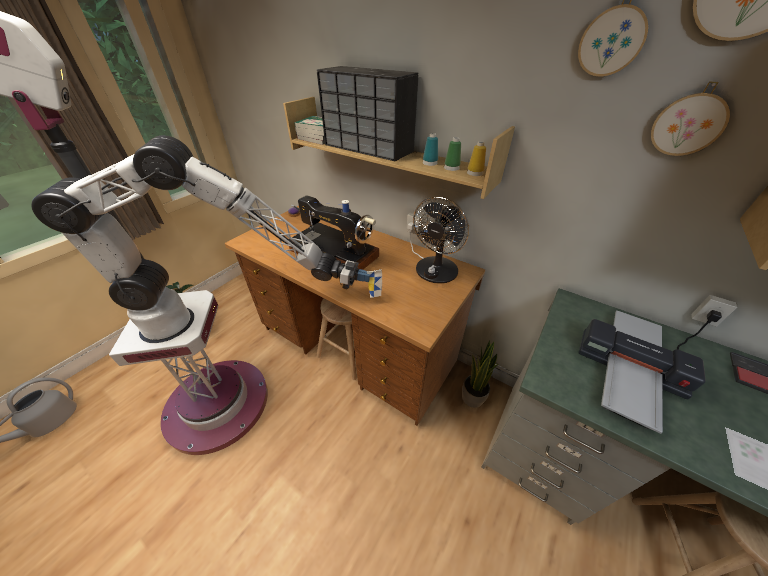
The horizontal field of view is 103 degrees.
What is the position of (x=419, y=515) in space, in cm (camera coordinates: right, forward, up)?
(16.2, 140.3, -103.9)

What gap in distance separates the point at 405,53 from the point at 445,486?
1922mm

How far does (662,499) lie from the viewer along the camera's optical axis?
4.297 ft

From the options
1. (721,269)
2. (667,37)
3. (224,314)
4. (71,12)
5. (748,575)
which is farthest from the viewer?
(224,314)

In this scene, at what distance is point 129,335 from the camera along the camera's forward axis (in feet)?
4.271

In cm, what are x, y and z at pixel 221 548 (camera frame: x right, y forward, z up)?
(-69.5, 131.4, -111.5)

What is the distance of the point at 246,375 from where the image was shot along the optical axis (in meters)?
1.901

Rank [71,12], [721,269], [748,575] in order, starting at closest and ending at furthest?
[721,269] → [748,575] → [71,12]

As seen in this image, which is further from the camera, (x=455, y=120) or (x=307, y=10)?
(x=307, y=10)

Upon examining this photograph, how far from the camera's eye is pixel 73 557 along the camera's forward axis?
129.1cm

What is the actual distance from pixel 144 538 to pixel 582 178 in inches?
91.16

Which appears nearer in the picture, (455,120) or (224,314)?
(455,120)

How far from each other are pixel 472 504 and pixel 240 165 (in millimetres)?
2552

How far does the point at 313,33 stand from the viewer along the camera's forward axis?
1385 mm

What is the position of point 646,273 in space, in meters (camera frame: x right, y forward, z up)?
(0.989, 1.157, 0.055)

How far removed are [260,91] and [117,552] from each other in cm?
233.0

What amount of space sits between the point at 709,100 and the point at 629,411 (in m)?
0.887

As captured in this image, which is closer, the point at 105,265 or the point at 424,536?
the point at 105,265

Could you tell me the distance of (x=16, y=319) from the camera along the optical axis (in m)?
1.648

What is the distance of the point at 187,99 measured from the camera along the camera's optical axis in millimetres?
1915

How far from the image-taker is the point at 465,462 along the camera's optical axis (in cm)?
157.2

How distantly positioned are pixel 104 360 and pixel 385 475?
198.1 cm

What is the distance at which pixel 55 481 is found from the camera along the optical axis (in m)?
1.503
